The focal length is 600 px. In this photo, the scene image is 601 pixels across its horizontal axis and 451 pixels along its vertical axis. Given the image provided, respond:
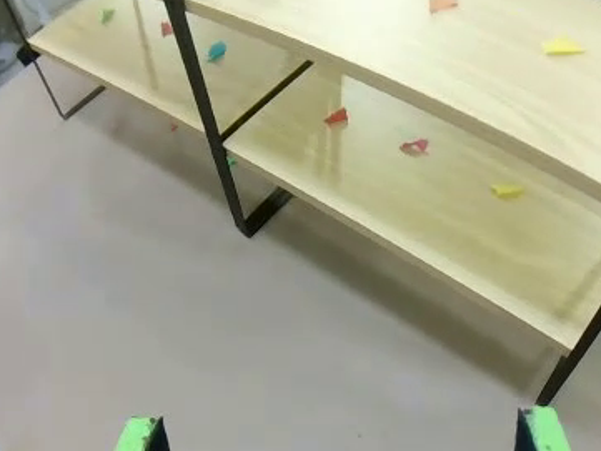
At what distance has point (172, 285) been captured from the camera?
71.3cm

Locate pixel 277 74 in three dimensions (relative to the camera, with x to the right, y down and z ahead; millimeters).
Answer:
(-27, -175, 678)

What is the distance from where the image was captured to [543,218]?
0.523 meters

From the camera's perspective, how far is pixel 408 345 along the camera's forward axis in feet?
2.084

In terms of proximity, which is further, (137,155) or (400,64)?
(137,155)

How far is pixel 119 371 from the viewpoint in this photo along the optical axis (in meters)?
0.651

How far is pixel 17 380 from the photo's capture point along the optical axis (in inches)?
25.86

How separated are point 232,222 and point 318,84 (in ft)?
0.700

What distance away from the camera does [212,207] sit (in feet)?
2.552

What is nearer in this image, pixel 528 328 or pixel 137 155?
pixel 528 328

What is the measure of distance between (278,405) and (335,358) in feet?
0.261

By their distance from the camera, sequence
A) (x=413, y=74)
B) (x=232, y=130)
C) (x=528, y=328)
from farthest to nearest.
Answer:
(x=232, y=130) > (x=528, y=328) > (x=413, y=74)

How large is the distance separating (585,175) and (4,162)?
2.801 feet

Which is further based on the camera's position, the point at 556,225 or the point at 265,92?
the point at 265,92

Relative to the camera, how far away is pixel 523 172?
1.829 ft

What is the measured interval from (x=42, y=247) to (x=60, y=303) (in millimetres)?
103

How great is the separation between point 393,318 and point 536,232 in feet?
0.670

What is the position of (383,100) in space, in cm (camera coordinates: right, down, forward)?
(8.9, -13.5, 63.4)

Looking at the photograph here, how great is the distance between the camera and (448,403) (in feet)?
1.938

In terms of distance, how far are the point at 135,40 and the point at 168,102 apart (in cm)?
15.2

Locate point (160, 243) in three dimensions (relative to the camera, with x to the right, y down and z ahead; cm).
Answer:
(-17.8, 2.2, 75.3)

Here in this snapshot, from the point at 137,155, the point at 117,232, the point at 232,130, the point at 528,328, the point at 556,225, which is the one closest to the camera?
the point at 528,328

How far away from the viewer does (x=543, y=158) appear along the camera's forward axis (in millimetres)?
337
